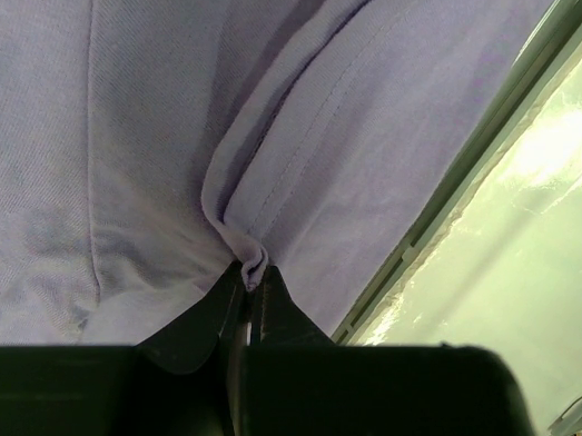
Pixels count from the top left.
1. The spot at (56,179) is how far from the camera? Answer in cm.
11.7 cm
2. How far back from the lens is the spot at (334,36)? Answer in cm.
12.6 cm
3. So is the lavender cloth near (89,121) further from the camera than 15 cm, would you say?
no
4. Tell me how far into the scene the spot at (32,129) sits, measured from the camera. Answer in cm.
10.6 cm
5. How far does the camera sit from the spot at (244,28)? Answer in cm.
11.3 cm
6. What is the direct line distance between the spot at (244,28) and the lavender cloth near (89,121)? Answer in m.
0.047 m
